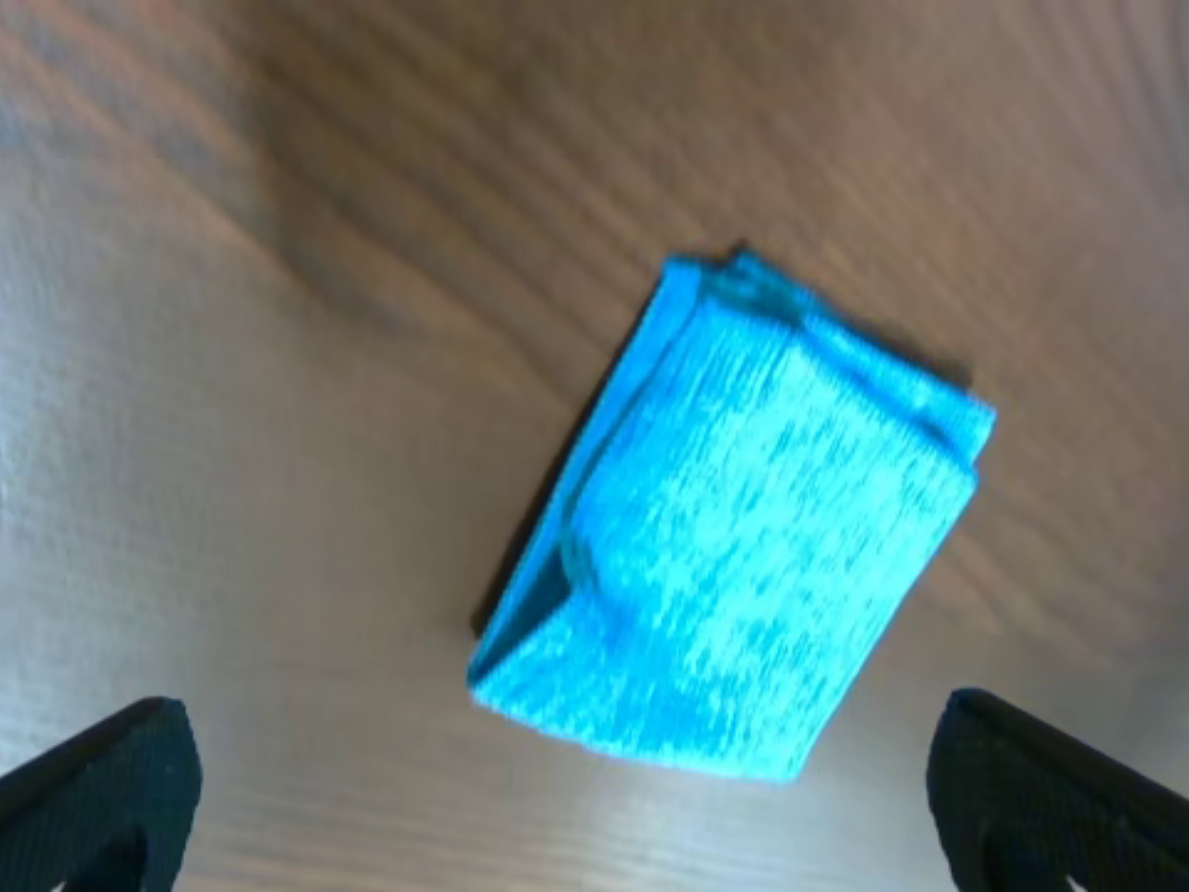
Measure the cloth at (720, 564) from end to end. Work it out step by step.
Physical size: about 15.4 cm
Opposite edges: (619, 754), (847, 328)
Size in pixels = sqrt((847 - 619)^2 + (754 - 328)^2) = 483 px
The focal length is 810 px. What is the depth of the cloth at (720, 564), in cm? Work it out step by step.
Distance from the camera = focal length * physical size / size in pixels = 810 * 15.4 / 483 = 25.8 cm
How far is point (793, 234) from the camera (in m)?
0.25
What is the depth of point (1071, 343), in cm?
33.6
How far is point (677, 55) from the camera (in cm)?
21.5
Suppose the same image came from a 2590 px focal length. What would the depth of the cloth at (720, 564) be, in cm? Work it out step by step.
Distance from the camera = focal length * physical size / size in pixels = 2590 * 15.4 / 483 = 82.6 cm
